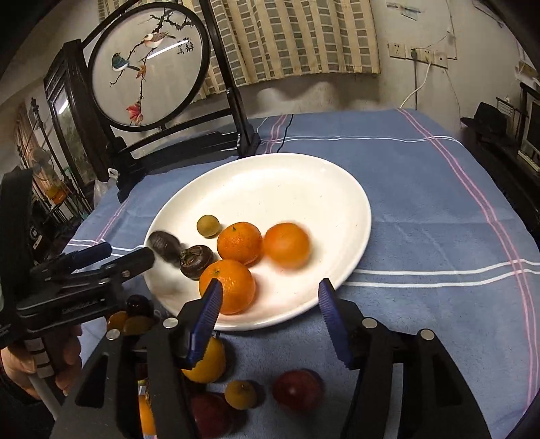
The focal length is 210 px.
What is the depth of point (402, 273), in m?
0.160
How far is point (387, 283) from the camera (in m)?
0.158
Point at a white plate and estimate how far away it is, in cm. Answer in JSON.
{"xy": [304, 189], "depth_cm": 26.2}
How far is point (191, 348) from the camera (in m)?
0.065
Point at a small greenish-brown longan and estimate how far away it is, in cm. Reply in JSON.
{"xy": [208, 225], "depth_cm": 22.8}
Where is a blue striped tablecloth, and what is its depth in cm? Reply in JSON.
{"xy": [422, 203], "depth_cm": 20.8}
